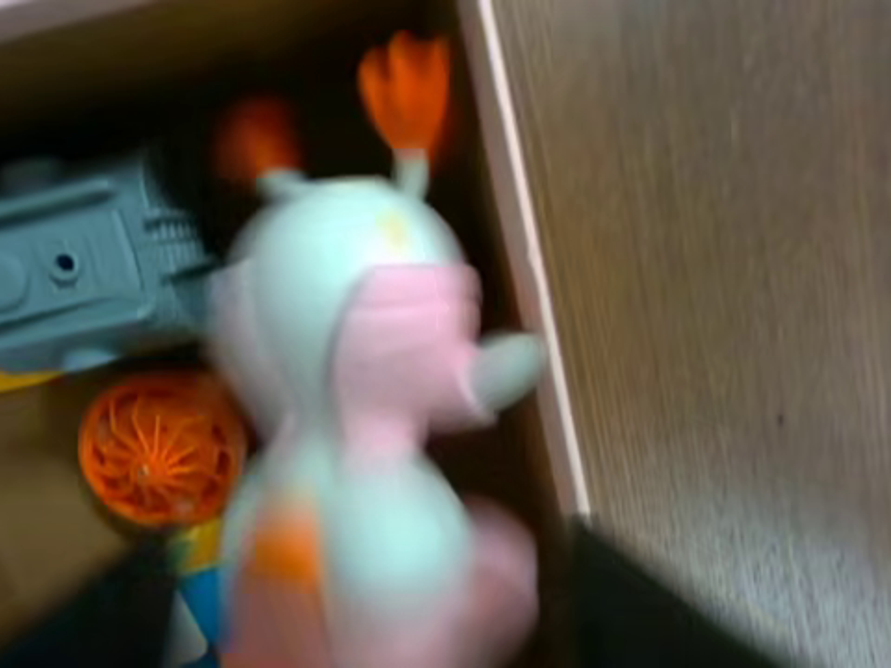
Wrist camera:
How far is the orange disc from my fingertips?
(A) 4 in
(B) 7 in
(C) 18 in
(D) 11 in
(A)
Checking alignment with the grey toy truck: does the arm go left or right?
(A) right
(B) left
(B)
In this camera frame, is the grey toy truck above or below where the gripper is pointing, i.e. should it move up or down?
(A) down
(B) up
(B)
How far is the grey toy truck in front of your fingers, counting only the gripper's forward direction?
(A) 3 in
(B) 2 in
(B)
